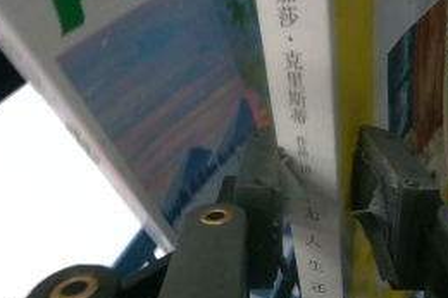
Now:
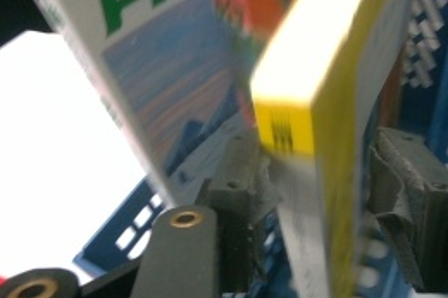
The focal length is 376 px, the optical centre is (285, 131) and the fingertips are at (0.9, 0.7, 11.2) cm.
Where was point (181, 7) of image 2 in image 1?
out of view
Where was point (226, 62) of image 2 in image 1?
[234, 71]
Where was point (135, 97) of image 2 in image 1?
[114, 120]
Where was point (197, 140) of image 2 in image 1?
[204, 173]
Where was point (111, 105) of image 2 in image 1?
[80, 134]
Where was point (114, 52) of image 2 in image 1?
[76, 58]
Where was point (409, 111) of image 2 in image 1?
out of view
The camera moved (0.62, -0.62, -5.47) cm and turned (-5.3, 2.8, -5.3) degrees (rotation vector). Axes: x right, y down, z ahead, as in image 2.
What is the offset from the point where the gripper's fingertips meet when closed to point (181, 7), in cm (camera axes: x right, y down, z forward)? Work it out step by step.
Same point in image 1: out of view, so can't triangulate
Depth by eye ≈ 19.7 cm
Right of the camera = (x − centre x) × depth ÷ focal length = (181 − 285) × 19.7 ÷ 376 = -5.4 cm
Down from the camera = (y − centre y) × depth ÷ focal length = (7 − 131) × 19.7 ÷ 376 = -6.5 cm
From the fingertips = (right, down, depth) − fingertips = (-5.4, -6.5, 19.7) − (0.9, 0.7, 11.2) = (-6.3, -7.2, 8.5) cm
Would closing now pinch that exact spot? no
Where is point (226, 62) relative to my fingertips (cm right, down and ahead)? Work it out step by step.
Same point in image 1: (234, 71)
Lens distortion: small
Without the rotation = (234, 71) rotated by (5.3, -2.8, 5.3) degrees = (222, 29)
Disparity in y = 29 − 62 = -33 px
Pixels from centre = 29 − 131 = -102 px
Depth = (focal length × move down − pixels from centre × move ahead) ÷ disparity = (376 × (-0.62) − (-102) × (-5.47)) ÷ (-33) = (-233.12 − 557.94) ÷ (-33) = -791.06 ÷ (-33) = 24.0 cm
Right of the camera = (x − centre x) × depth ÷ focal length = (226 − 285) × 24.0 ÷ 376 = -3.8 cm
Down from the camera = (y − centre y) × depth ÷ focal length = (62 − 131) × 24.0 ÷ 376 = -4.4 cm
From the fingertips = (right, down, depth) − fingertips = (-3.8, -4.4, 24.0) − (0.9, 0.7, 11.2) = (-4.7, -5.1, 12.8) cm
Would closing now pinch that exact spot? no
